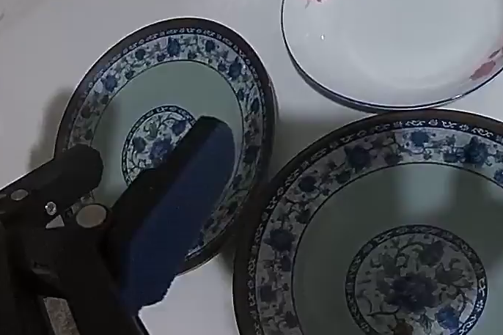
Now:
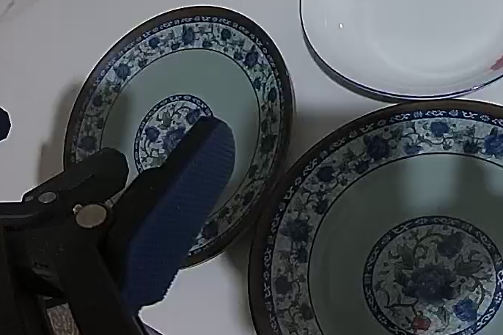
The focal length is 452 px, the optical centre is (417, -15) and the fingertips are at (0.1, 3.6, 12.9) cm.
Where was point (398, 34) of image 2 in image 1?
[378, 45]
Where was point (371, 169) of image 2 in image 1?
[352, 179]
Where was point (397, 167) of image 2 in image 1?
[377, 177]
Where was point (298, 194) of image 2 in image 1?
[280, 204]
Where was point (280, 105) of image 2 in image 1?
[263, 117]
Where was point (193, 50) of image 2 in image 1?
[178, 61]
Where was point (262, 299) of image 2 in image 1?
[246, 307]
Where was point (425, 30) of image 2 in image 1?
[405, 40]
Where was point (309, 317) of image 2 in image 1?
[293, 325]
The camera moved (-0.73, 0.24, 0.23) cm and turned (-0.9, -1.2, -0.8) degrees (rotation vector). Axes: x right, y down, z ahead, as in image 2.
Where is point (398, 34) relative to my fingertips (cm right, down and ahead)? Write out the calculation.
Same point in image 1: (378, 45)
Lens distortion: small
Without the rotation = (378, 45) rotated by (0.9, 1.2, 0.8) degrees = (387, 37)
Disparity in x = 387 - 398 = -11 px
Pixels from centre = 387 - 417 = -30 px
Depth = (focal length * move right - pixels from centre * move ahead) / disparity = (452 * (-0.73) - (-30) * 0.23) / (-11) = (-329.96 - (-6.9)) / (-11) = -323.06 / (-11) = 29.4 cm
Right of the camera = (x - centre x) * depth / focal length = (398 - 417) * 29.4 / 452 = -1.2 cm
Down from the camera = (y - centre y) * depth / focal length = (34 - (-15)) * 29.4 / 452 = 3.2 cm
From the fingertips = (right, down, depth) - fingertips = (-1.2, 3.2, 29.4) - (0.1, 3.6, 12.9) = (-1.3, -0.4, 16.5) cm
Between the fingers? no
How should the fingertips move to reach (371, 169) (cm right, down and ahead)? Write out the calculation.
Same point in image 1: (352, 179)
Lens distortion: too large to triangulate
Estimated depth ≈ 23.4 cm
Right of the camera ≈ -2.6 cm
Down from the camera ≈ 10.2 cm
From the fingertips = (right, down, depth) - fingertips = (-2.6, 10.2, 23.4) - (0.1, 3.6, 12.9) = (-2.7, 6.6, 10.5) cm
Between the fingers? no
